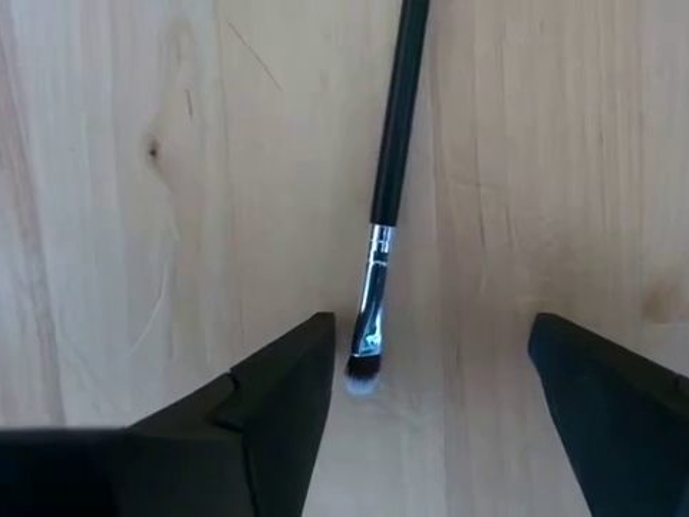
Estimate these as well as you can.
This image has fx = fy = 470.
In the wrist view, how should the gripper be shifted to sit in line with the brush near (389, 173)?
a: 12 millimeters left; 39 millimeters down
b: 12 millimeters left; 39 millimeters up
b
